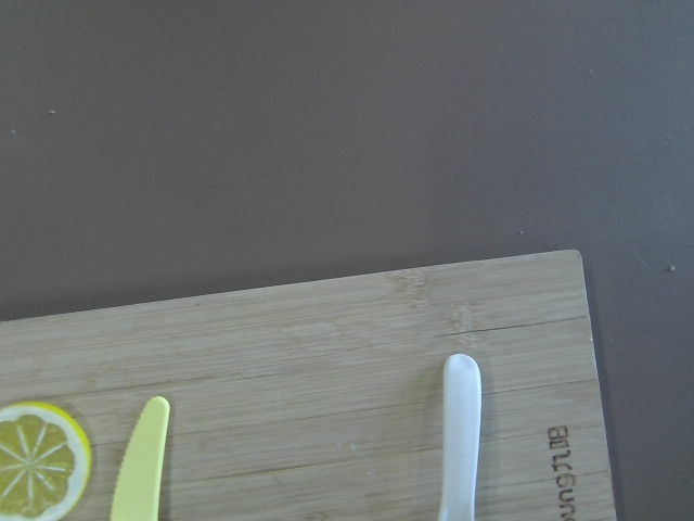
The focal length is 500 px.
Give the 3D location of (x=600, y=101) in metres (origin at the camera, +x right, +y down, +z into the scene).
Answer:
(0.134, -0.086, 0.268)

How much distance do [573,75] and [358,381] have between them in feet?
0.64

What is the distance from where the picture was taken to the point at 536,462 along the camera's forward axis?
243 millimetres

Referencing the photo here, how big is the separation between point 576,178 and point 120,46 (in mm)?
248

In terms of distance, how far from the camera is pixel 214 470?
237 mm

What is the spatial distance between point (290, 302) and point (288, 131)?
0.292 ft

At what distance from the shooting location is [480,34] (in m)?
0.27

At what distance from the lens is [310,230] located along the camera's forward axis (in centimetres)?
25.9

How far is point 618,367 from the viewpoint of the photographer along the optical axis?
0.26 meters

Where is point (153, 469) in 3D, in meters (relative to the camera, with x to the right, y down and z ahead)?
(-0.090, 0.095, 0.233)

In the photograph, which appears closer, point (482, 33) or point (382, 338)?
point (382, 338)

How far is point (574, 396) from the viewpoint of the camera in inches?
9.65

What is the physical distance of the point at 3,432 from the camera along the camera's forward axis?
0.23 meters

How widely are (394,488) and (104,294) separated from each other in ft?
0.56

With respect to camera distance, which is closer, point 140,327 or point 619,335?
point 140,327

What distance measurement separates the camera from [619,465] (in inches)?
10.13

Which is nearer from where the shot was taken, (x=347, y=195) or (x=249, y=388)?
(x=249, y=388)

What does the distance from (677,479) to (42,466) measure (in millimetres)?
312

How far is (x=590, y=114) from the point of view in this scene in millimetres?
268

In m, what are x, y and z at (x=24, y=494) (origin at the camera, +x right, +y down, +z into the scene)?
(-0.148, 0.106, 0.230)

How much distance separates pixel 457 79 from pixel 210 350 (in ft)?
0.61
